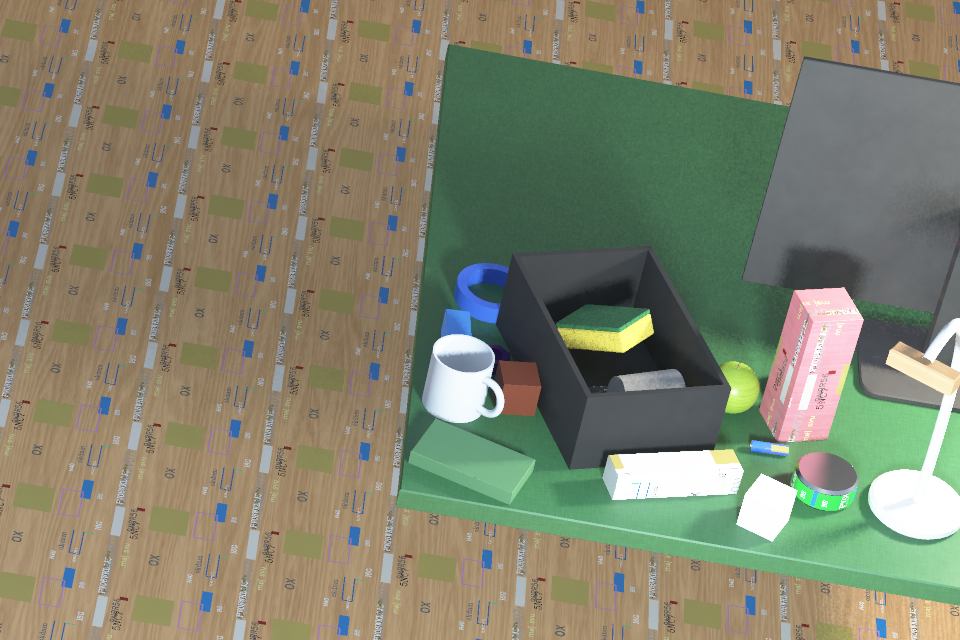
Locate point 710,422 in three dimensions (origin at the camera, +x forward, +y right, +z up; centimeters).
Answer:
(503.1, 29.7, -13.2)

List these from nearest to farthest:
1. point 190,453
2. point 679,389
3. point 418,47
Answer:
point 679,389 < point 190,453 < point 418,47

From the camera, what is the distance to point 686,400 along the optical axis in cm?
499.2

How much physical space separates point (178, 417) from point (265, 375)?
0.191 metres

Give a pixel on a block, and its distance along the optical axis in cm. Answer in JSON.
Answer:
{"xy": [766, 507], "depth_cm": 494.3}

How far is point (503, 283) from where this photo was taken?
5286mm

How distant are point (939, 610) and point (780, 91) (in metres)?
1.415

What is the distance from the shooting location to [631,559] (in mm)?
6071

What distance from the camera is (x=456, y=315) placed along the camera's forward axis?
515.1 centimetres

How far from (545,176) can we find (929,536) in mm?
846

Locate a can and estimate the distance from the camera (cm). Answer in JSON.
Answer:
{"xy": [824, 481], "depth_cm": 502.5}

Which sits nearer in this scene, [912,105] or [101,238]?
[912,105]

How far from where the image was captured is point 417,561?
19.602 feet

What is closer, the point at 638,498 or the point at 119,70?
the point at 638,498

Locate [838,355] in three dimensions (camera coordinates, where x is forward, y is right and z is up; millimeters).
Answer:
(5058, 465, -46)

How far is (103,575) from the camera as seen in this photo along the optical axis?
5.819 m

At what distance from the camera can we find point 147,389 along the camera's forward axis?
6.184 metres

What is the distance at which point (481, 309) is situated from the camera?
5.210 m

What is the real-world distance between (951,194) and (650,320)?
0.430 meters
